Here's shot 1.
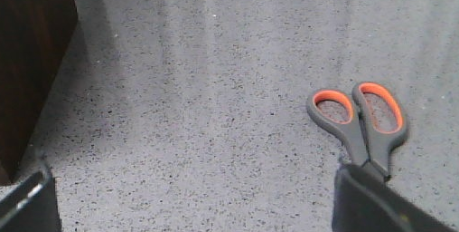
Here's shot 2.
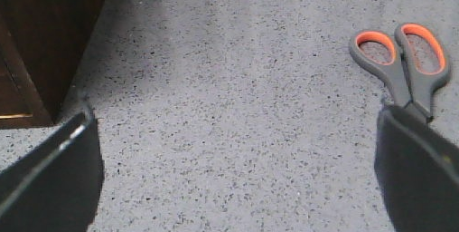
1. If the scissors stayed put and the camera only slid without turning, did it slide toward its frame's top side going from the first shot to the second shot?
no
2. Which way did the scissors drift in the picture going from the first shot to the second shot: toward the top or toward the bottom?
toward the top
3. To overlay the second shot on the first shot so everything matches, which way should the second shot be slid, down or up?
down
